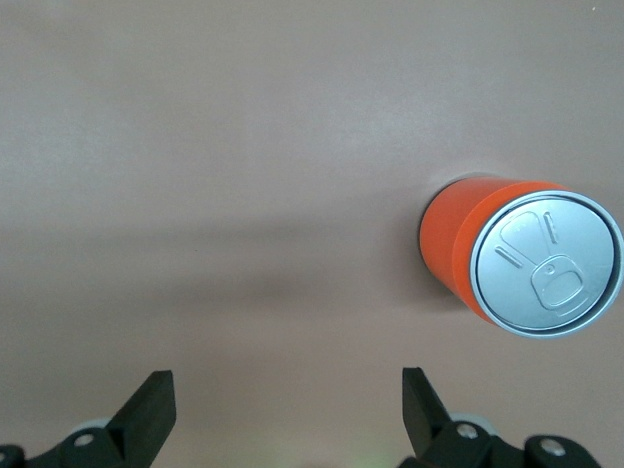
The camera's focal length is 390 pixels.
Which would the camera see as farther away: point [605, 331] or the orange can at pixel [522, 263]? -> point [605, 331]
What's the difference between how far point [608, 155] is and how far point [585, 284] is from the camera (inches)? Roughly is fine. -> 7
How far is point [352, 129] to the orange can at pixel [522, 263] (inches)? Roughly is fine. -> 12
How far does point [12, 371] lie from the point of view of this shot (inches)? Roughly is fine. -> 27
